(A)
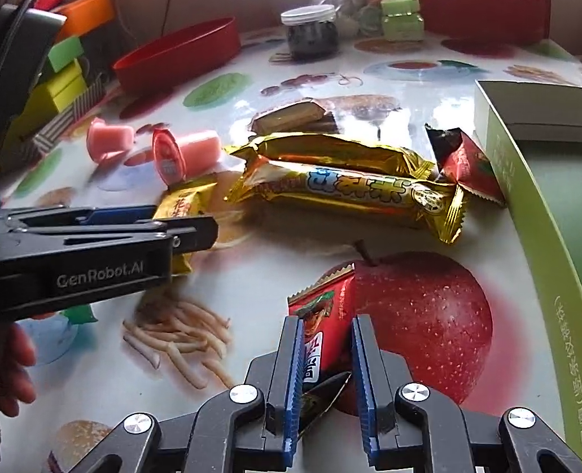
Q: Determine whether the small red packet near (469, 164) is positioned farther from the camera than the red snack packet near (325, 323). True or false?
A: True.
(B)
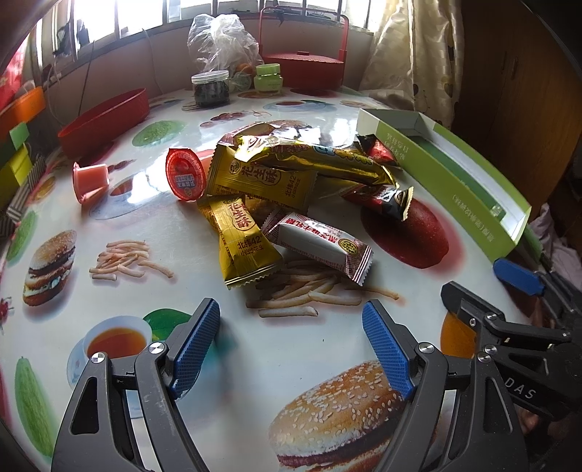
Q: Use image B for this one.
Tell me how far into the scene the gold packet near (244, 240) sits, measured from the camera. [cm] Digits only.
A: 12.9
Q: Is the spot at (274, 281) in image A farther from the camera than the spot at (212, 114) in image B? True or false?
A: False.
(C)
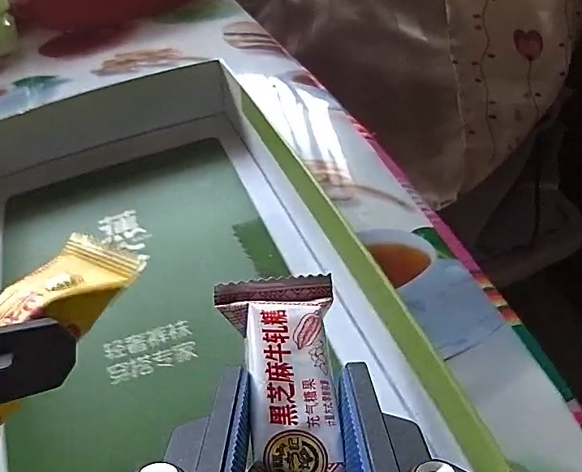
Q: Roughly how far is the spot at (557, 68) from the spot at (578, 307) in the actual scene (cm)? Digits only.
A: 49.9
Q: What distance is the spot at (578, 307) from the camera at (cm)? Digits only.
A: 82.4
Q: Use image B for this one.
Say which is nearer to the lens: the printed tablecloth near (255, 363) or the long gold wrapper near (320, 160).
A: printed tablecloth
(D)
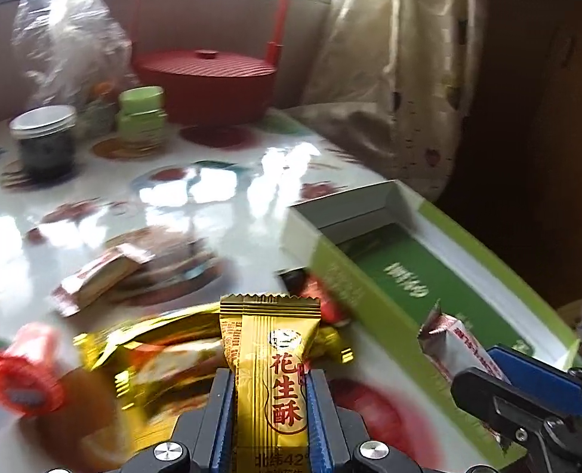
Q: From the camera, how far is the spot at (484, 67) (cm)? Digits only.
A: 80.0
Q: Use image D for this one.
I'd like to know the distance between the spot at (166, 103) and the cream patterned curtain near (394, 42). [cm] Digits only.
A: 48.4
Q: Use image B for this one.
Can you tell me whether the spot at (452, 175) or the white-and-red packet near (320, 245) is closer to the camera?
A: white-and-red packet near (320, 245)
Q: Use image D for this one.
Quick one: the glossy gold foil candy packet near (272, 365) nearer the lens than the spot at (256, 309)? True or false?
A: True.
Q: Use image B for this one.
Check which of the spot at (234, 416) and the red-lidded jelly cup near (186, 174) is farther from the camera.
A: red-lidded jelly cup near (186, 174)
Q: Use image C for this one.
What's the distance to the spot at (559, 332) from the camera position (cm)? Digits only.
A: 83.3
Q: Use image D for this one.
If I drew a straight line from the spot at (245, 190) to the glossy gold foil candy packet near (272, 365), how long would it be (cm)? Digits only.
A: 26.8
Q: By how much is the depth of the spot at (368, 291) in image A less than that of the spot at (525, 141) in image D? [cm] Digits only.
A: 65.5
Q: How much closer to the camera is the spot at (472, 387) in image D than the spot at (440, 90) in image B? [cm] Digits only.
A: 36.3
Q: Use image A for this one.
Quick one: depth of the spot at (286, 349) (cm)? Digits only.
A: 9.9
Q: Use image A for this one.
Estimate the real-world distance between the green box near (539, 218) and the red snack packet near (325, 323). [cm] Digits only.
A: 10.1
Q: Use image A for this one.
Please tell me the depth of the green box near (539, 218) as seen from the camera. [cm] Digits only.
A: 12.0
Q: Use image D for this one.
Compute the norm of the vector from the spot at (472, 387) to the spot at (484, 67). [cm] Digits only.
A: 95.8
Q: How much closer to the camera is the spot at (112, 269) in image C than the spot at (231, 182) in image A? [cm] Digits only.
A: 9.9
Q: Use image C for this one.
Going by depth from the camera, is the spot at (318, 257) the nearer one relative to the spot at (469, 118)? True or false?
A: True.
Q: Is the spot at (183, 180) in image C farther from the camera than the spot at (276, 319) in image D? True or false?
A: True.
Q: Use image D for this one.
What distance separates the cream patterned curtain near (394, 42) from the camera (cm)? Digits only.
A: 66.0
